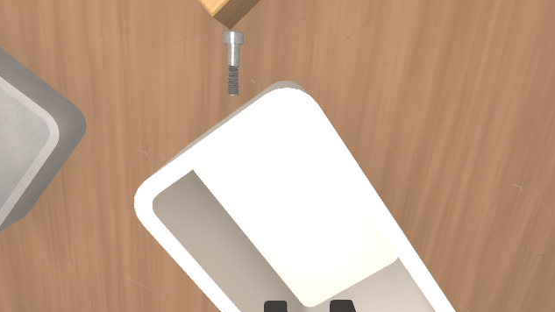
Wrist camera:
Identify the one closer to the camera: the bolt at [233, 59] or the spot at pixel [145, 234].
the bolt at [233, 59]
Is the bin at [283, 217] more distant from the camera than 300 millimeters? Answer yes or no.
no
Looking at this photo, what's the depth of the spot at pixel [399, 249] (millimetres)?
about 120 millimeters
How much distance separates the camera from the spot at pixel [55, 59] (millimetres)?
about 157 millimeters
